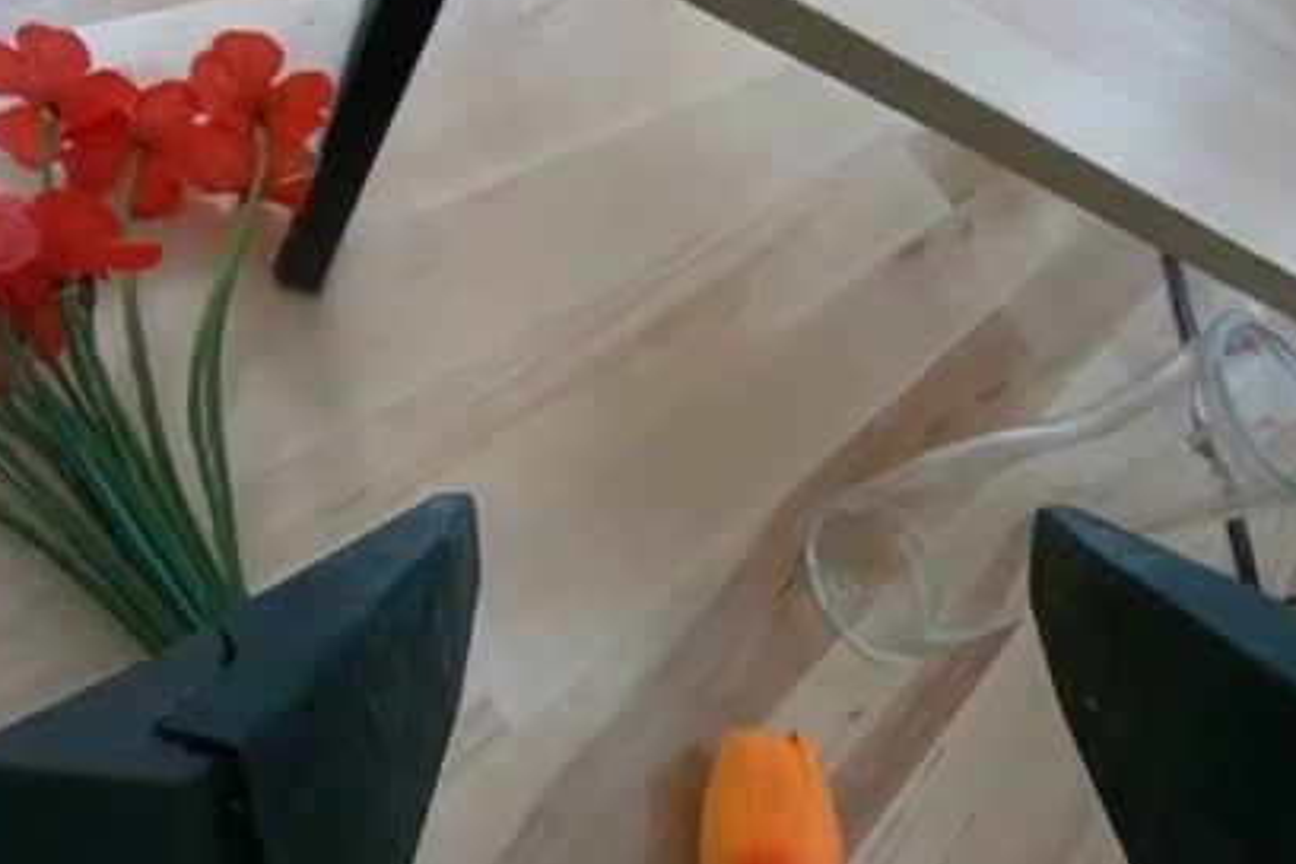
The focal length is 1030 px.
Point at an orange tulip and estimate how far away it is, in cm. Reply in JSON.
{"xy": [763, 821], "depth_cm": 25.0}
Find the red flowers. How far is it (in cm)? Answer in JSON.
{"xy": [4, 243], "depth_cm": 20.1}
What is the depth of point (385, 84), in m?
0.213
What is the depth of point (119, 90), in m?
0.260
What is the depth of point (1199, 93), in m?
0.268
